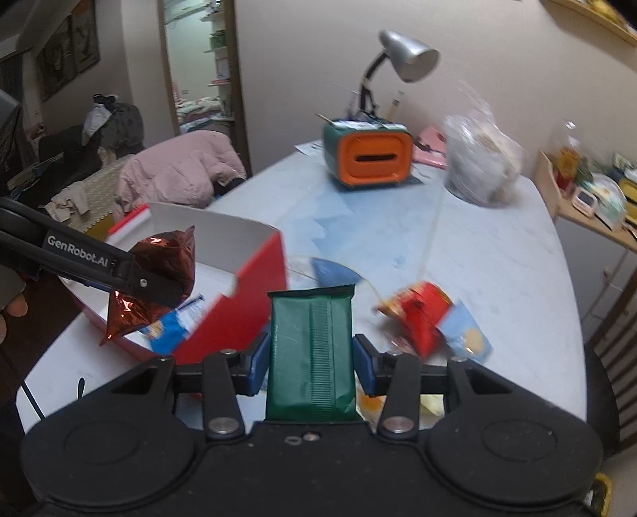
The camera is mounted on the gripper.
**Question:** Of the green packet near (310,350) and the point at (276,257), which one is farther from the camera?
A: the green packet near (310,350)
B: the point at (276,257)
**Answer:** B

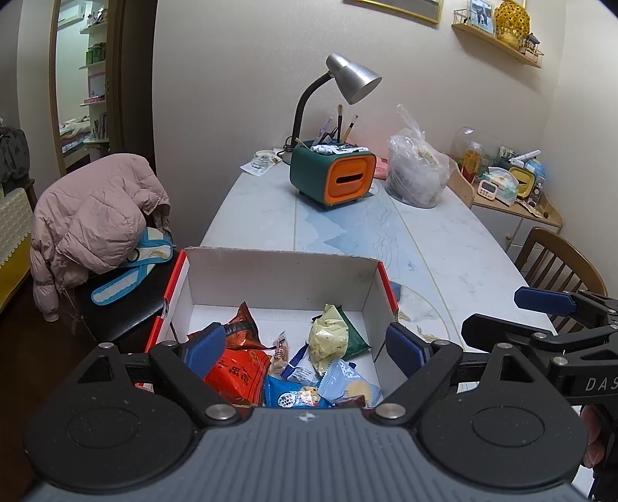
**Question:** Of the point at (237,135) and the pink jacket near (92,216), which one is farther from the camera?
A: the point at (237,135)
B: the pink jacket near (92,216)
**Answer:** A

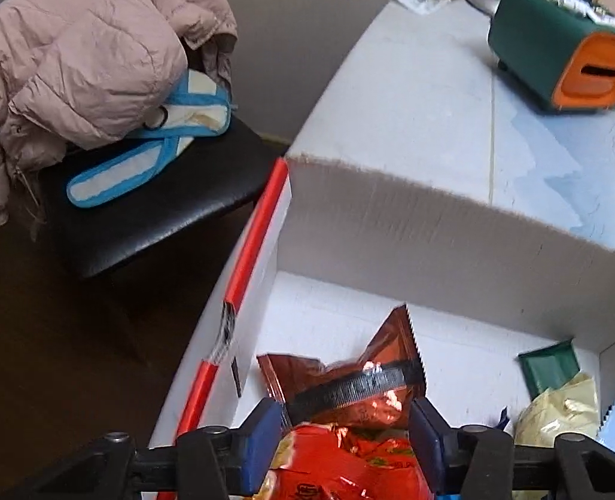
**Question:** Of the pink jacket near (99,58) and the dark copper pack near (368,375), which one is farther from the camera?
A: the dark copper pack
B: the pink jacket
**Answer:** B

